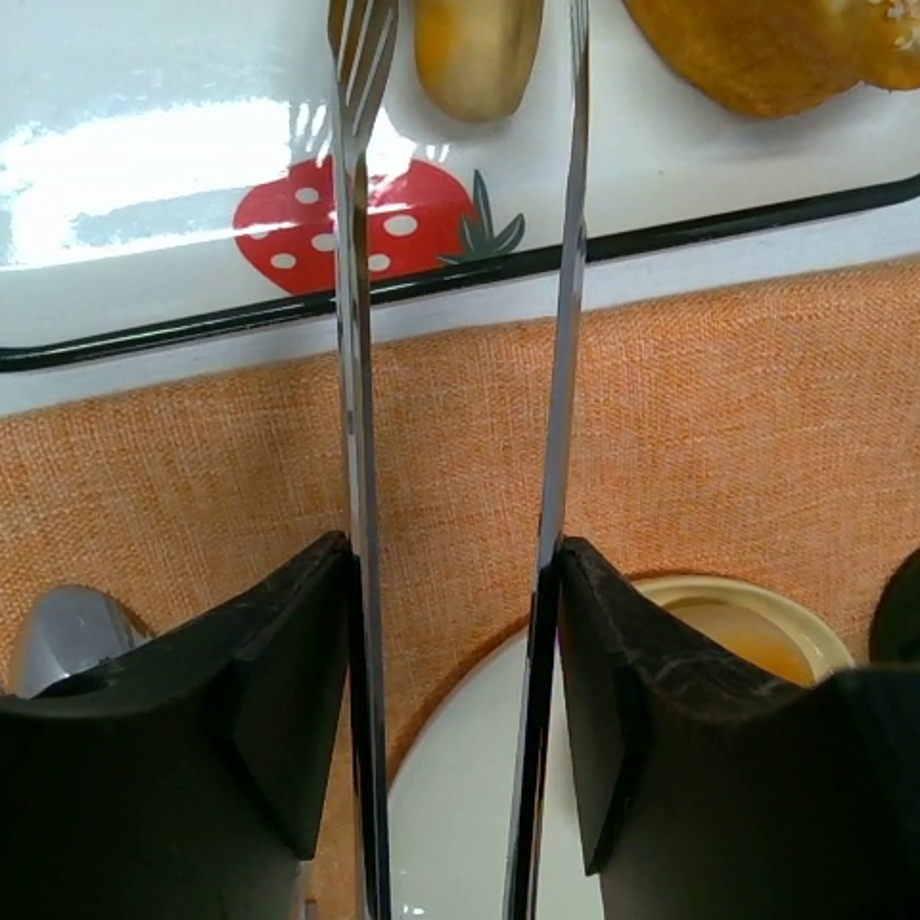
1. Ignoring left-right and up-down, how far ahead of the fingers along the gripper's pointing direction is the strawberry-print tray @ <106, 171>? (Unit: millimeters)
98 millimetres
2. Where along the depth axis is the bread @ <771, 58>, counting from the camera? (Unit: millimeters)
201 millimetres
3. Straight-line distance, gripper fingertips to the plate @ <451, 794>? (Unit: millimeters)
143 millimetres
